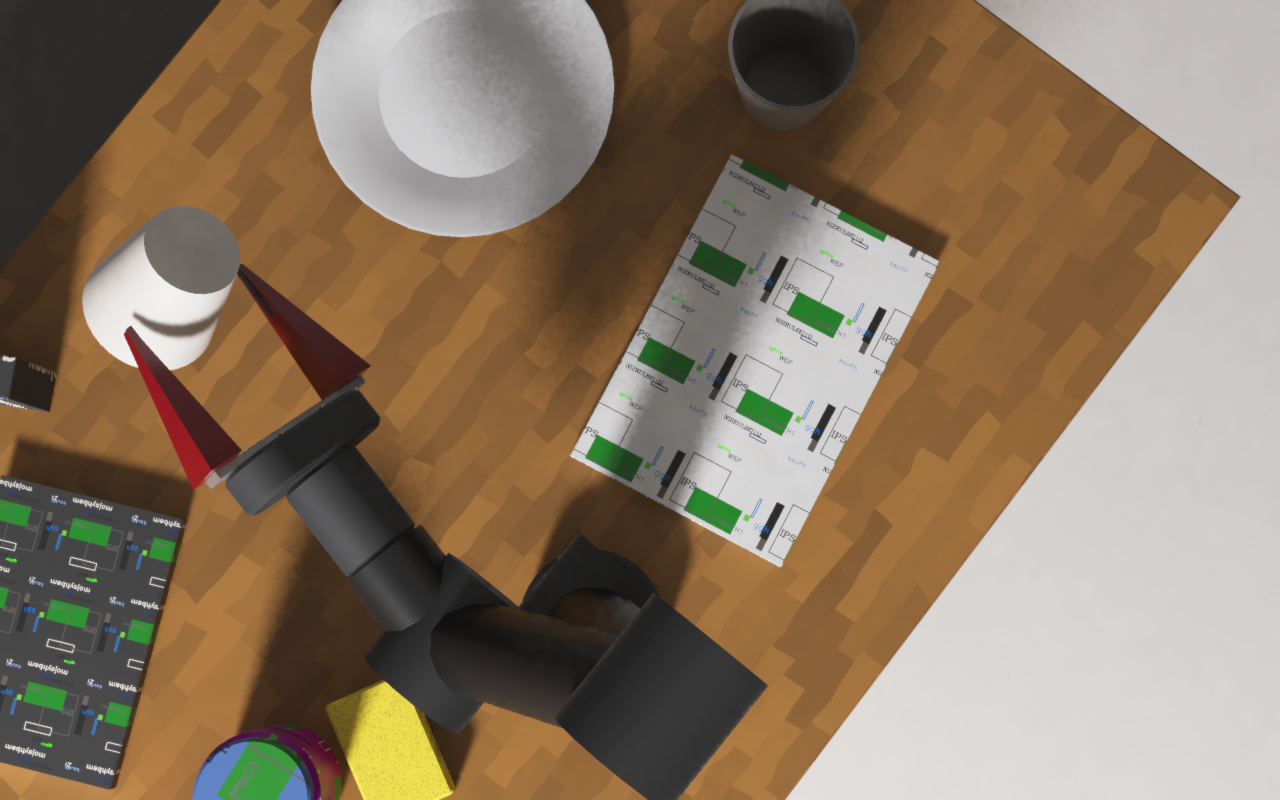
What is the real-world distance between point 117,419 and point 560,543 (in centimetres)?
32.6

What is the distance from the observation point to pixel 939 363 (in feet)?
4.477

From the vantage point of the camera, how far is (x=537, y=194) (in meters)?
1.364

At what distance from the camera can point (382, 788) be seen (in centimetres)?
131.0

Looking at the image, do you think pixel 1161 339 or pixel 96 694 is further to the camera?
pixel 1161 339

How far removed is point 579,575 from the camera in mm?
1153

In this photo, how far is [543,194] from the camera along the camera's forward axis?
136.3cm

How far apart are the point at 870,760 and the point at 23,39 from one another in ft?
3.849

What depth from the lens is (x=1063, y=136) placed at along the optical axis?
1.381 metres

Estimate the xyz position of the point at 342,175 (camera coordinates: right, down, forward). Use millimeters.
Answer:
(-210, -159, 1362)

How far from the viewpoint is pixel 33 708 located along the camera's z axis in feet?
4.355

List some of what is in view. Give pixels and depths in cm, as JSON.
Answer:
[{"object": "sponge", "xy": [390, 746], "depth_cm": 131.3}, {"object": "plate", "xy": [462, 107], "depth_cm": 138.2}]

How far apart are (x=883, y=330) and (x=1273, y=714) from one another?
1051mm

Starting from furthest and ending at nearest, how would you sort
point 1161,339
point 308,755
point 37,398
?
point 1161,339 > point 37,398 > point 308,755

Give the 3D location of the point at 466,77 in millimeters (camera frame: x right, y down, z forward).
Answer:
(-125, -232, 1385)

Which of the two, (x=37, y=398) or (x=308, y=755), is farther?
(x=37, y=398)

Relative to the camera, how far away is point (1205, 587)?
2.179 metres

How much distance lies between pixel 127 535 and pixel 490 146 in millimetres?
374
